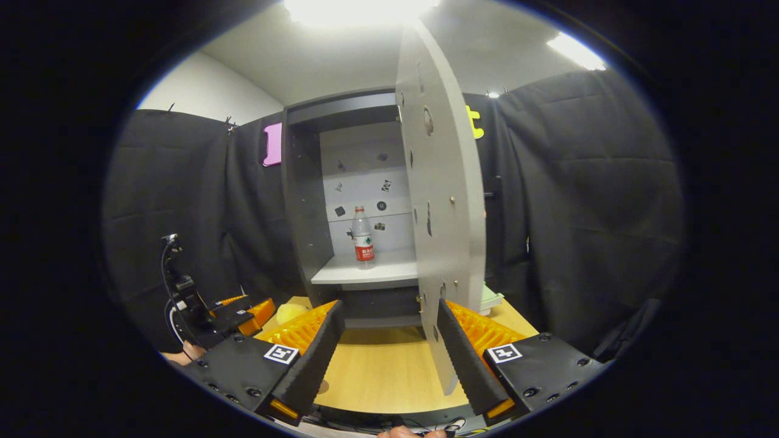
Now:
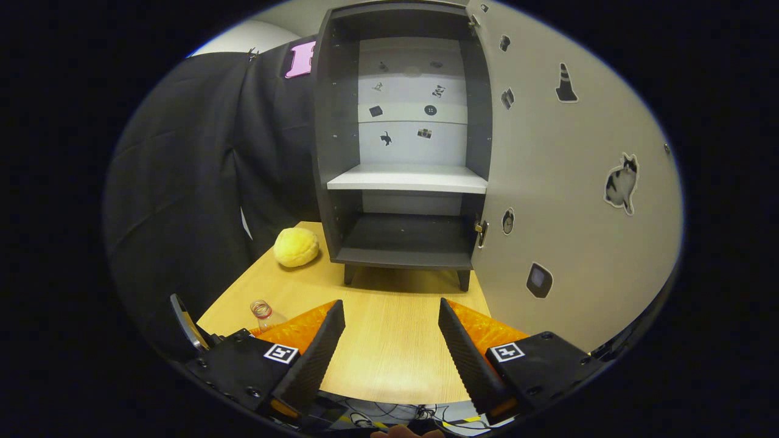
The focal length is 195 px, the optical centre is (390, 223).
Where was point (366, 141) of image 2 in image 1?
[336, 238]
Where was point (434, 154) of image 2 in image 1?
[389, 243]
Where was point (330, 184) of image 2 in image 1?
[313, 280]
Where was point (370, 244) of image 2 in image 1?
[348, 314]
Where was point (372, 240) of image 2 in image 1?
[350, 311]
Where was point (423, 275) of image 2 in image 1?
[393, 331]
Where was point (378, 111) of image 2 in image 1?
[342, 210]
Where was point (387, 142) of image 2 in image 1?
[352, 237]
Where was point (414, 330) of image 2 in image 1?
[387, 370]
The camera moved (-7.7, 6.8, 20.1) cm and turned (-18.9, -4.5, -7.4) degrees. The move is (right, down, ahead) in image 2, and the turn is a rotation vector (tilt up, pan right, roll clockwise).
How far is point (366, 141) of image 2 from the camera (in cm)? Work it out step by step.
Match in image 1: (336, 238)
Lens distortion: too large to triangulate
Depth ≈ 55.5 cm
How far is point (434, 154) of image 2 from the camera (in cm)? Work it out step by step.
Match in image 1: (389, 243)
Lens distortion: too large to triangulate
Depth ≈ 56.6 cm
